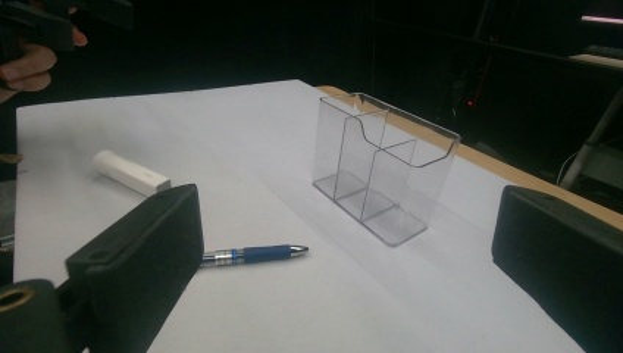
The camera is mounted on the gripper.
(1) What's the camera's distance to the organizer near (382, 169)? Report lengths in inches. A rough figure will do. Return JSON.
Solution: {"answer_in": 11}
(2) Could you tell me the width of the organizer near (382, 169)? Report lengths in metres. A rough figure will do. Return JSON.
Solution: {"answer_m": 0.13}
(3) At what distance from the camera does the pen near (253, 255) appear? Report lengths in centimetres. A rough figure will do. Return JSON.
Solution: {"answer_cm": 25}
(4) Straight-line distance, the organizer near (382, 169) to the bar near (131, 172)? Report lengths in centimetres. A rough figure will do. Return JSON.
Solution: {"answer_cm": 24}
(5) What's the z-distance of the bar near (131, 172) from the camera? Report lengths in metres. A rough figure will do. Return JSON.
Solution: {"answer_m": 0.32}
